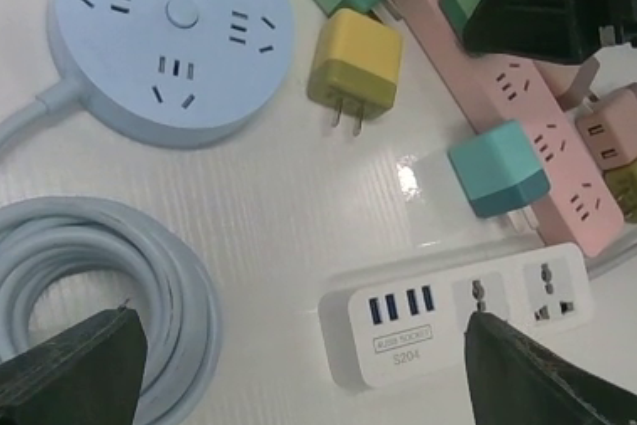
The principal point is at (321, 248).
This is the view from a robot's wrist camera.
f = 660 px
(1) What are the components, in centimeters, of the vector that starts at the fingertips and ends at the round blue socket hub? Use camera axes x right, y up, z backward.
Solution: -6.2, 11.9, -14.0
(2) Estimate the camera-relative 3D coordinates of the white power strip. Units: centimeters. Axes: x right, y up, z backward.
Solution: 3.3, -4.1, -31.6
